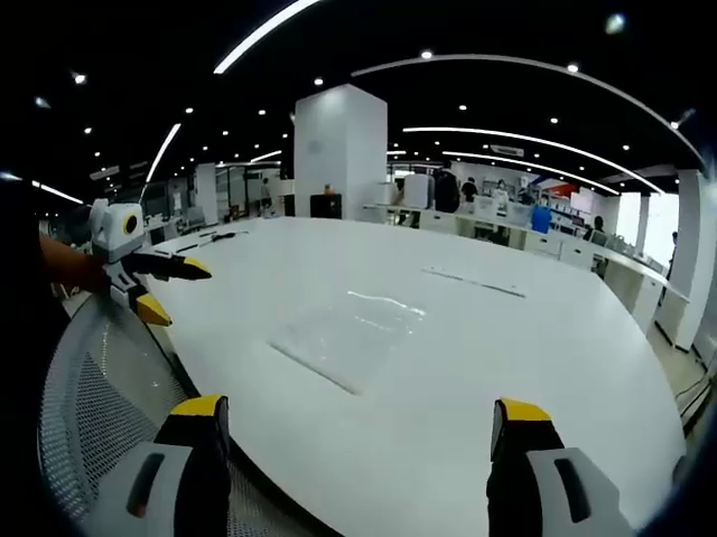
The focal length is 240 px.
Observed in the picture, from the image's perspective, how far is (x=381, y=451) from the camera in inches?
7.20

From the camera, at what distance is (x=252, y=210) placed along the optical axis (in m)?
5.601

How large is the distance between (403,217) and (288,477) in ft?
14.023

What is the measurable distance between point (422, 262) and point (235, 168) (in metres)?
6.847

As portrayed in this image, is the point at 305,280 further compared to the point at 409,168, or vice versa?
the point at 409,168

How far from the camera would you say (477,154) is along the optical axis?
15.746ft

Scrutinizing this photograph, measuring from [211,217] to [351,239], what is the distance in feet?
20.208

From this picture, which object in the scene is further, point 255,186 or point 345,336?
point 255,186

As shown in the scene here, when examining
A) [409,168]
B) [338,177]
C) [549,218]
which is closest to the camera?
[549,218]

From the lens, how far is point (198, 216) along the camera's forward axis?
4791mm

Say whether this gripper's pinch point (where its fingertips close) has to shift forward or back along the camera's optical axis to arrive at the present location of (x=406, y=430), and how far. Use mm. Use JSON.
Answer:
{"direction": "forward", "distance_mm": 77}

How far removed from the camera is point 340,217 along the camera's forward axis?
2894 mm

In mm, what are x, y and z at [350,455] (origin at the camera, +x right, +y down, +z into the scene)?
(-9, 155, 178)

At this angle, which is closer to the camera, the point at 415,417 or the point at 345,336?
the point at 415,417

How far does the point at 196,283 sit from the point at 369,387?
1.797ft

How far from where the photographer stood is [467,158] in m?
4.950

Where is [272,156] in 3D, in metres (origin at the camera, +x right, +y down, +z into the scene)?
(-2.341, -3.561, 5.390)

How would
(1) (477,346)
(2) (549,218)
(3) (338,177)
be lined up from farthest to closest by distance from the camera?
(3) (338,177), (2) (549,218), (1) (477,346)

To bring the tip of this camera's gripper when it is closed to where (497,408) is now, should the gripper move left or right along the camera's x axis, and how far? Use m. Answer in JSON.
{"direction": "right", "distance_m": 0.053}

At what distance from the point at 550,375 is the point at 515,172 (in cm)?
686.0

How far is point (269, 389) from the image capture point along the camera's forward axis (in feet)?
0.817

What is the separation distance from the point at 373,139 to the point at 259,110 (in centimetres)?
246.1

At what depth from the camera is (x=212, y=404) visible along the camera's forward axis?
0.254 feet

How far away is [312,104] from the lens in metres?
2.558

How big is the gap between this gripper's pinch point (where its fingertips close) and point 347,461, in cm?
11.4

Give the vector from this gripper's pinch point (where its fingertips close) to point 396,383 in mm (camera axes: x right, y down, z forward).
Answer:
(33, 61, 141)

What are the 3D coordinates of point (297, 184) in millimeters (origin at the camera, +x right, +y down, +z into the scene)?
(-909, -1520, 3159)
